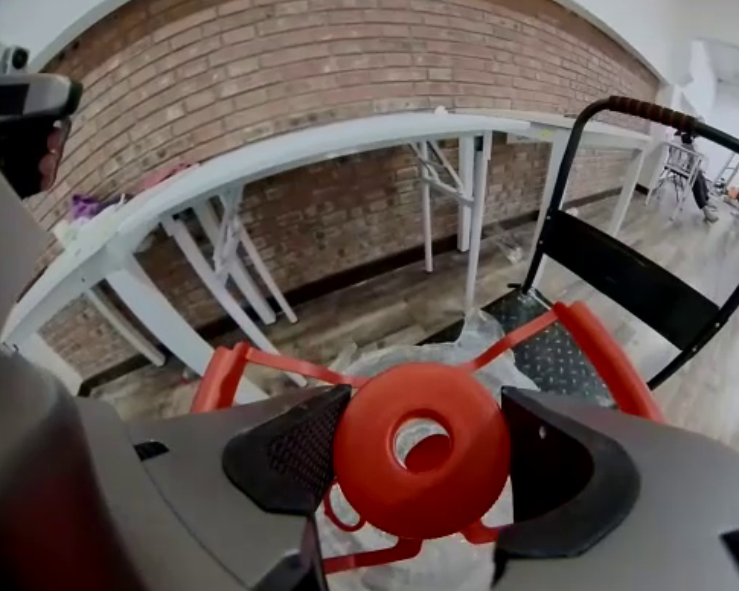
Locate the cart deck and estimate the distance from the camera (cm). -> 550,348, 53.7 centimetres
